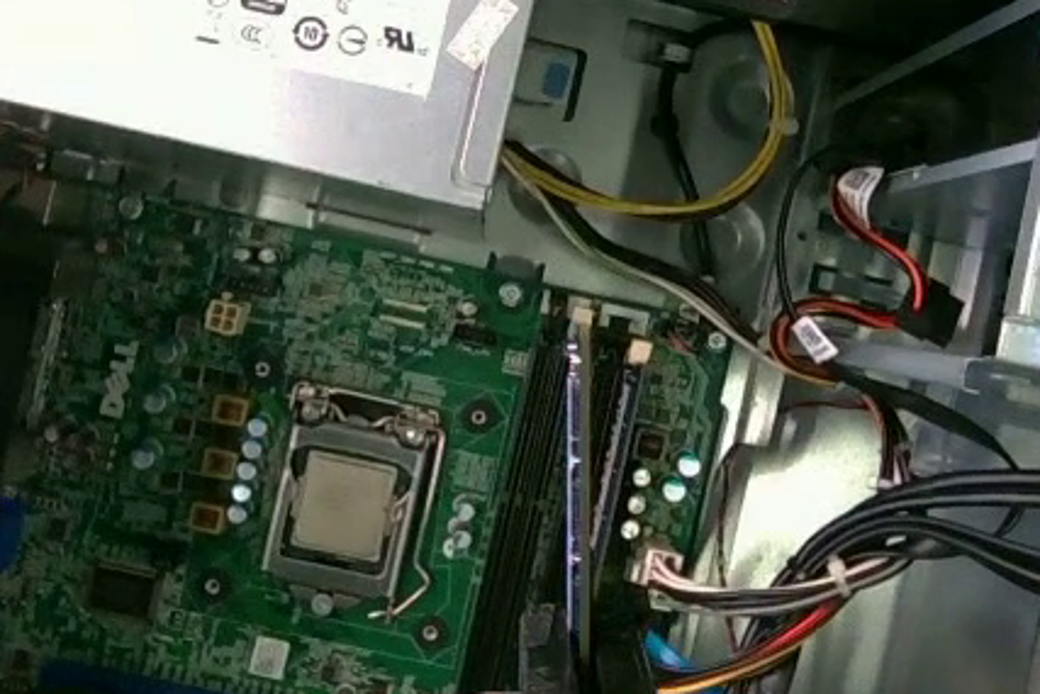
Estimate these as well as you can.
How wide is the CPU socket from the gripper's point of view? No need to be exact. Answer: About 5 cm.
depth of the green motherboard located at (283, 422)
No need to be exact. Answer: About 32 cm.
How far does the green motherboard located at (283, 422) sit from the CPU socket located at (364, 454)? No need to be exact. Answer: About 3 cm.
